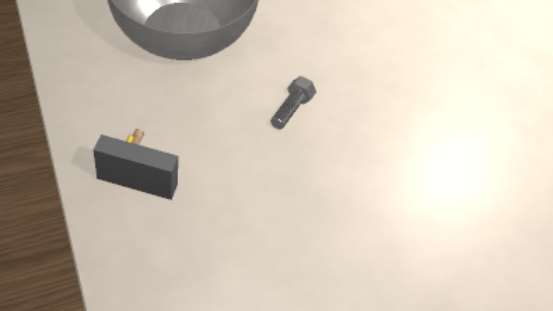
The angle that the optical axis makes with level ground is 54 degrees.
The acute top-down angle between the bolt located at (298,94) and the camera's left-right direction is 61 degrees.
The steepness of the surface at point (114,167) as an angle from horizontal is 90 degrees.
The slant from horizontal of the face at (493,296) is 0 degrees.
